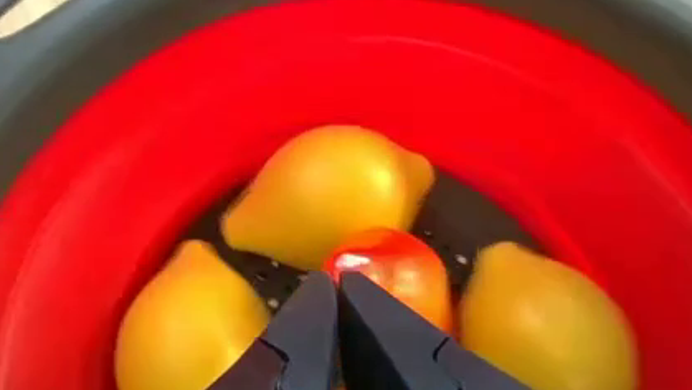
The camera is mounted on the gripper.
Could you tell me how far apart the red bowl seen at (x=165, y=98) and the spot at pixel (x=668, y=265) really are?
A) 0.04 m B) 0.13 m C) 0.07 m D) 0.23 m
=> B)
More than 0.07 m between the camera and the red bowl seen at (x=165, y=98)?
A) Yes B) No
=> A)
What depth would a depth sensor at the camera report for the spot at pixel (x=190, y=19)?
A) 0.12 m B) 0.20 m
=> A)
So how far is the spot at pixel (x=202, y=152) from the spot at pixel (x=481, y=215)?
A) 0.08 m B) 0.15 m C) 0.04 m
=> A)
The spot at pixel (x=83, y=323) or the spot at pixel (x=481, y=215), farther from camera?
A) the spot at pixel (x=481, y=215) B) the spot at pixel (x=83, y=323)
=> A)
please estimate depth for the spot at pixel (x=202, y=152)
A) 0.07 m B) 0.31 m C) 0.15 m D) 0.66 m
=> C)
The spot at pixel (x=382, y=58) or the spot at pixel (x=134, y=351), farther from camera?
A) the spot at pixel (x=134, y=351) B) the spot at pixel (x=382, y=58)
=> B)
